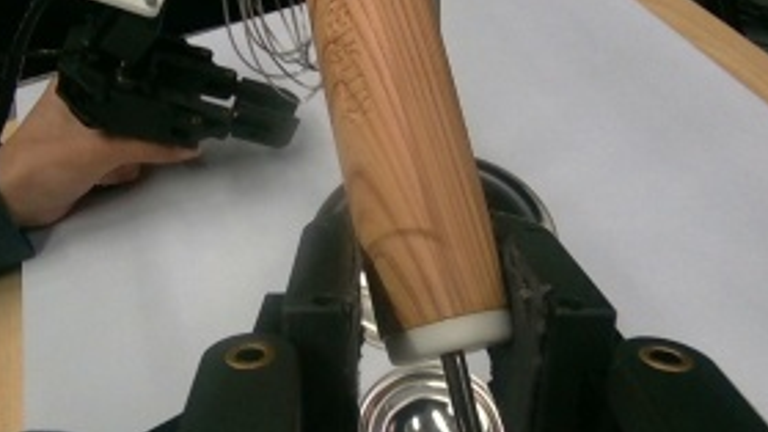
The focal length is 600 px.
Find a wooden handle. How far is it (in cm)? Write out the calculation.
Location: (400, 136)
Edges: (335, 124), (455, 93)
Apparent size = √((455 − 335)² + (124 − 93)²) = 124 px
Actual size ≈ 2.2 cm
Distance = focal length × actual size ÷ apparent size = 600 × 2.2 ÷ 124 = 10.6 cm
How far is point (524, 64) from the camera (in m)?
0.449
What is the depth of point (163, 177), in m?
0.420
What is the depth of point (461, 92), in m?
0.439
